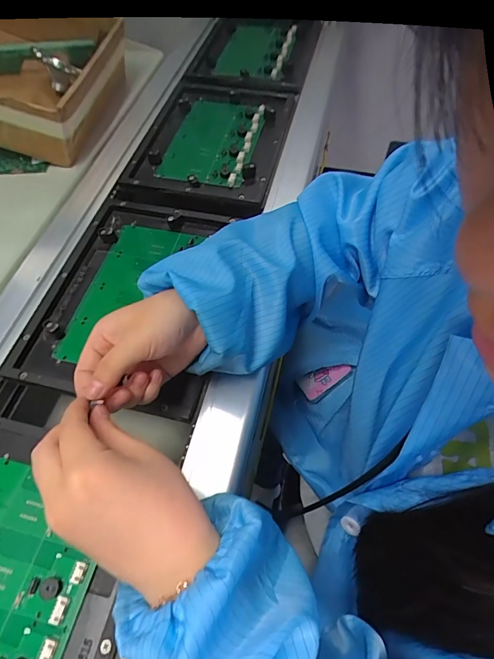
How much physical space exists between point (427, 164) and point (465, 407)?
0.601 feet

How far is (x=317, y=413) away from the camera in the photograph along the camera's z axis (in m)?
0.560

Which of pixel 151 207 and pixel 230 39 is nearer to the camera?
pixel 151 207

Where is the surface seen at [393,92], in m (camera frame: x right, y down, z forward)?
(0.440, -0.710, 1.150)

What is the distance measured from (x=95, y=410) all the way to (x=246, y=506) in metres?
0.115

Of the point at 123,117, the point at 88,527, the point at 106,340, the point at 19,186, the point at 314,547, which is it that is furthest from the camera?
the point at 123,117

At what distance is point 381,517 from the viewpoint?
0.920 ft

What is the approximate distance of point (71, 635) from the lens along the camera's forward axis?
0.865ft

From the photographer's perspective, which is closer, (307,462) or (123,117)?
(307,462)

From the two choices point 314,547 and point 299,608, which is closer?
point 299,608

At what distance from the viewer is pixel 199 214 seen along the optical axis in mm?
465

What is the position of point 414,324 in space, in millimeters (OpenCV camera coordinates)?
(144, -4, 328)

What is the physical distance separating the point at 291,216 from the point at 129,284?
0.626ft

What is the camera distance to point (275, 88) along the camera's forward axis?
0.632m

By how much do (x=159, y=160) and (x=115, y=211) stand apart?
10.9cm

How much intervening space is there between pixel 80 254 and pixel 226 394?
0.241 meters

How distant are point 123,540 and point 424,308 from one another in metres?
0.274

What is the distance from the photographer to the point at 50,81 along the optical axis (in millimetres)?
557

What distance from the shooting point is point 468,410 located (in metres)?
0.227

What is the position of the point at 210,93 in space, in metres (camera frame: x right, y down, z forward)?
(-0.062, -0.403, 0.654)

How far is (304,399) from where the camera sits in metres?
0.568

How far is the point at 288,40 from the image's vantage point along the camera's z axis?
68.8 centimetres

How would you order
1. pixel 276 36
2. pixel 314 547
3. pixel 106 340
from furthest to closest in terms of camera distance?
pixel 276 36, pixel 314 547, pixel 106 340
